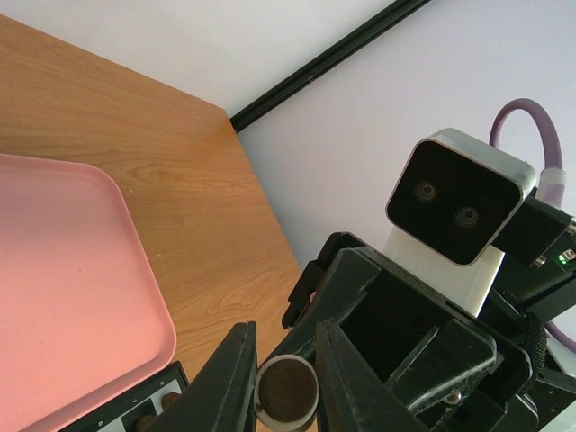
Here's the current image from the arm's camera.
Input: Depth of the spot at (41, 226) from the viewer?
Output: ~303 mm
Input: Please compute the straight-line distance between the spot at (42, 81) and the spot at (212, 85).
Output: ~344 mm
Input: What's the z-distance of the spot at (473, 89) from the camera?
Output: ~664 mm
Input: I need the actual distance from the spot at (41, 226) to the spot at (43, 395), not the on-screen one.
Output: ~137 mm
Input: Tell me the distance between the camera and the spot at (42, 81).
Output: ~385 mm
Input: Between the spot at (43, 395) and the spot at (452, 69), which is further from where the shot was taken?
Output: the spot at (452, 69)
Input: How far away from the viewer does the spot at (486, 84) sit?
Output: ~655 mm
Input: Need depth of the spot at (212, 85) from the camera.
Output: ~685 mm
